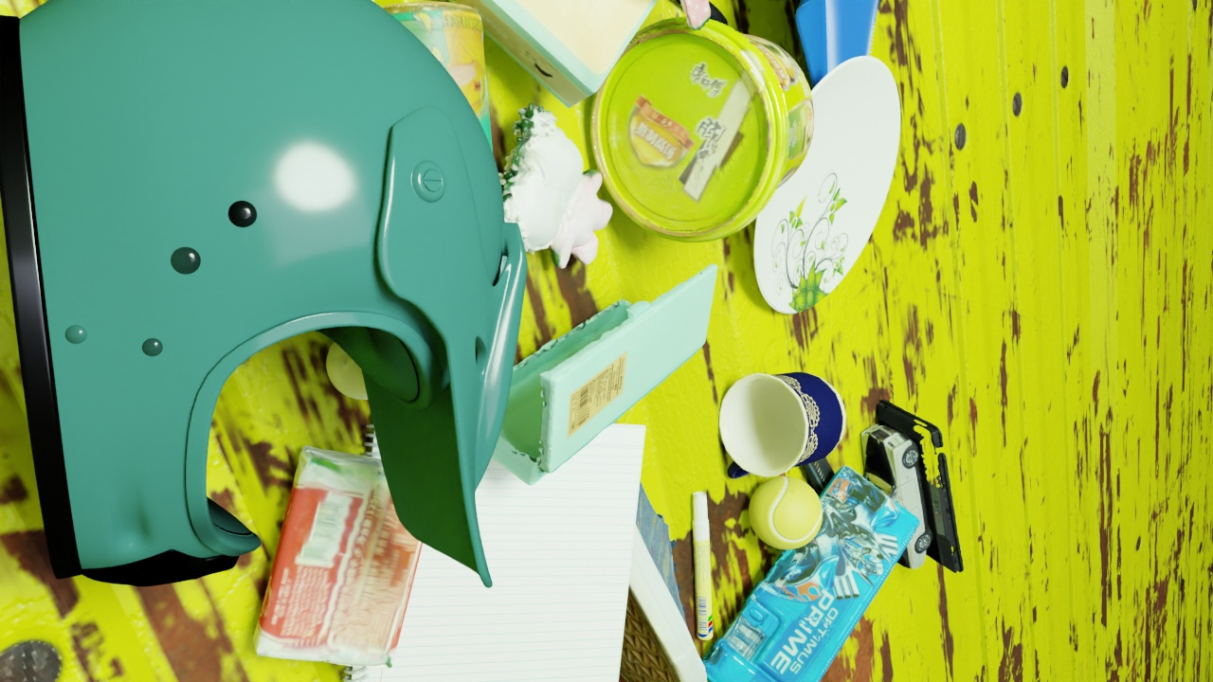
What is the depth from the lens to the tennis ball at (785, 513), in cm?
78.3
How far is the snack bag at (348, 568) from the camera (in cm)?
48.6
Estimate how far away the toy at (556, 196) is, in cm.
57.1
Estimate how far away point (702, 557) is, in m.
0.742
